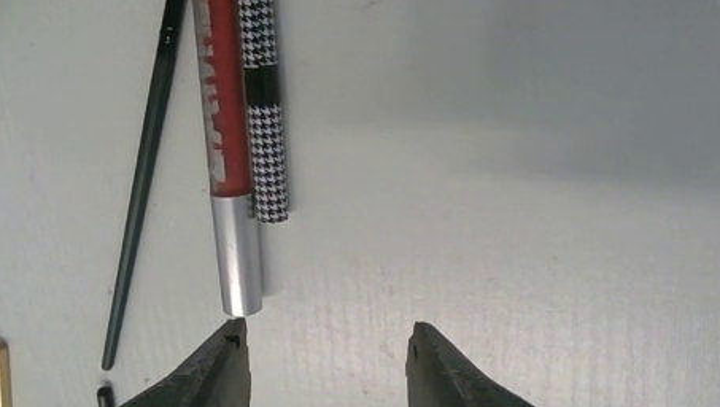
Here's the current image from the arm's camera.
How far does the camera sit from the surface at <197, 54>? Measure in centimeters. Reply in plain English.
The distance between the lens and the surface at <197, 54> is 20.8 cm.
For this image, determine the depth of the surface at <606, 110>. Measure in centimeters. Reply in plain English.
The camera sees the surface at <606, 110> at a depth of 17.1 cm.
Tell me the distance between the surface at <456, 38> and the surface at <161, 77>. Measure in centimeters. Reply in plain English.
Straight-line distance, the surface at <456, 38> to the surface at <161, 77>: 9.2 cm.
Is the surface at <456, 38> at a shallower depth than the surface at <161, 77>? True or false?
true
